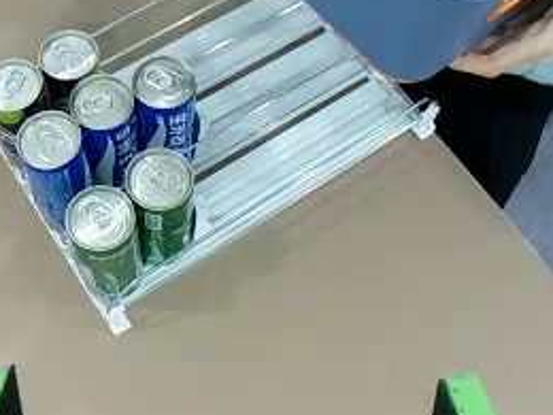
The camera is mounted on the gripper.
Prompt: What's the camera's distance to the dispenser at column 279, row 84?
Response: 77.3 centimeters

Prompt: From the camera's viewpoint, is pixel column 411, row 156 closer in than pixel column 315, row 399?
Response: no

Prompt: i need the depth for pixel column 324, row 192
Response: 73.4 centimeters

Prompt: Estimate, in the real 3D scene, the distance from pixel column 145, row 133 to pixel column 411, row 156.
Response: 27.9 centimeters

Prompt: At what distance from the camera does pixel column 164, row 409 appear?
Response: 63.8 centimeters

